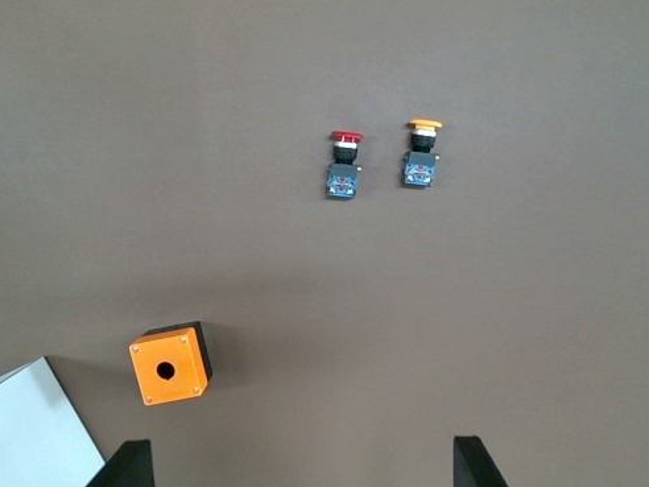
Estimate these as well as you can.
- For this image, determine the depth of the point at <301, 334>. Use cm. Round it.
- 66 centimeters.
- How far is the point at <381, 239> located from the red-capped button at <343, 164>? Use cm. Round it.
- 11 centimeters.
- How far apart, point to point, are the point at <410, 90> and the orange box at <170, 364>? Use cm. Round it.
- 44 centimeters.
